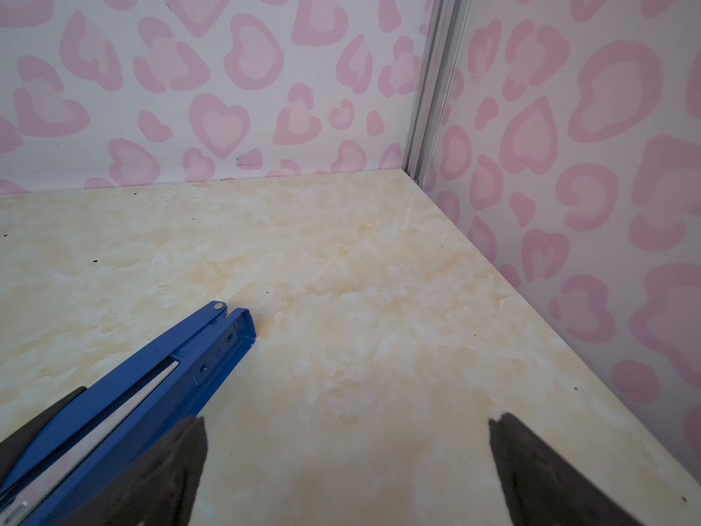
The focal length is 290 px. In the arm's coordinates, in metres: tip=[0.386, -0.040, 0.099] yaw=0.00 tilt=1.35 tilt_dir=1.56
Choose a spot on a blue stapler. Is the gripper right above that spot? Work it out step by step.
Blue stapler: pixel (67, 453)
Where the gripper would land: (333, 513)
Gap right in the image ≈ -0.135 m
Gap up in the image ≈ 0.017 m
Image right, in the arm's axes = (cos(yaw), sin(yaw)) = (cos(0.00), sin(0.00)) = (1.000, 0.000)
Image up, in the arm's axes = (-sin(yaw), cos(yaw)) = (0.000, 1.000)
Move = gap right · image right + gap up · image up = -0.135 · (1.000, 0.000) + 0.017 · (0.000, 1.000) = (-0.135, 0.017) m
New position = tip + move = (0.386, -0.040) + (-0.135, 0.017) = (0.251, -0.023) m
Distance to move = √((-0.135)² + 0.017²) = 0.136 m
Lined up (within 0.02 m)? 0.136 ≥ 0.02, so no
